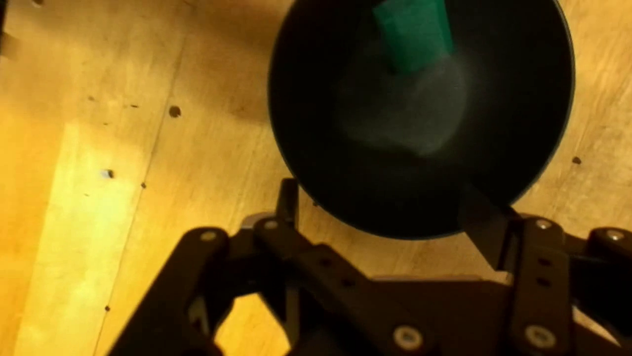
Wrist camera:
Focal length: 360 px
> Could you figure out which of the surface at [370, 41] and the surface at [532, 99] is farther away?
the surface at [370, 41]
> How far is the green block at pixel [417, 34] from where the picture was taken?
25.7cm
> How much distance separates the camera from the surface at [489, 83]?
25.7cm
> How far off is the surface at [20, 132] from whoever took this picture?
32.8cm
> checking depth order, the surface at [581, 241] or the surface at [163, 293] nearer the camera?
the surface at [163, 293]
> distance camera the surface at [255, 323]
32.9cm
